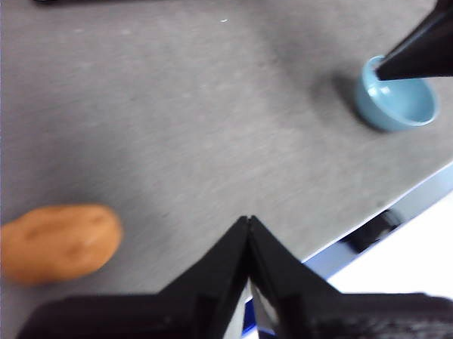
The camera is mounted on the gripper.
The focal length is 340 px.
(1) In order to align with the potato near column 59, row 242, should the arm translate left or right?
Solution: left
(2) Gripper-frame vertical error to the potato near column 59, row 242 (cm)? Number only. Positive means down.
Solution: 8.7
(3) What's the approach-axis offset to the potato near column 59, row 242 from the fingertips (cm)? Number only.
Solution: 12.7
